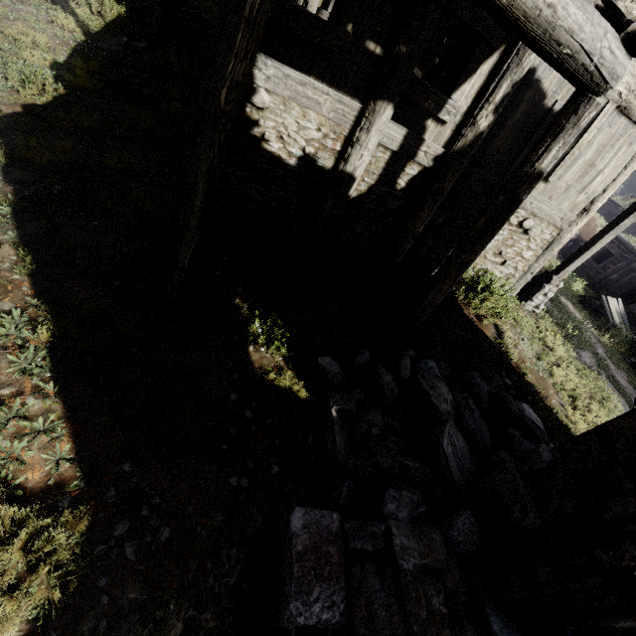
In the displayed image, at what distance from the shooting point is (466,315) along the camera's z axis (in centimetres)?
842

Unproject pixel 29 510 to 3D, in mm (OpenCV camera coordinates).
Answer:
(-2800, 1865, 3084)

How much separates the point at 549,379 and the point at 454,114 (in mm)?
6862

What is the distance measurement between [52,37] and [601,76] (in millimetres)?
14016

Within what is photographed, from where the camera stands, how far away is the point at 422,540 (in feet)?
11.6

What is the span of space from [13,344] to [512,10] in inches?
276

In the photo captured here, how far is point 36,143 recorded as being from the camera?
6.30m

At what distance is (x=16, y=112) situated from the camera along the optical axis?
22.9ft

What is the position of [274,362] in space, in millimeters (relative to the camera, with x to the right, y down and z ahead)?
(-709, 726, 5219)

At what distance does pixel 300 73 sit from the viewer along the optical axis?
17.0 ft

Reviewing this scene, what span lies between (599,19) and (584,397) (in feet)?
28.3

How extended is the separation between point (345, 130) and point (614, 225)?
8.74m

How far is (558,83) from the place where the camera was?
6.20 meters

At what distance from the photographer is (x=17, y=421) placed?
3438 mm

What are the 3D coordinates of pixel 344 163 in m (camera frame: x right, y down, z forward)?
(0.50, -2.96, 6.10)

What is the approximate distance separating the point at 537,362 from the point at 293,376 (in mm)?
7083

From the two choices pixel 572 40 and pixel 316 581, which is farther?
pixel 572 40

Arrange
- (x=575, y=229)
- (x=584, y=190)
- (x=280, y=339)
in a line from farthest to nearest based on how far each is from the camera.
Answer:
(x=575, y=229)
(x=584, y=190)
(x=280, y=339)

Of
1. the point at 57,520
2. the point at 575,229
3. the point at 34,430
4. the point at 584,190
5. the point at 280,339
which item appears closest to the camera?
the point at 57,520

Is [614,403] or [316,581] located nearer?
[316,581]

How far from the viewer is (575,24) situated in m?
3.62

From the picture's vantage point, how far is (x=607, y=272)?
58.4ft

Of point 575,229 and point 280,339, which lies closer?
point 280,339
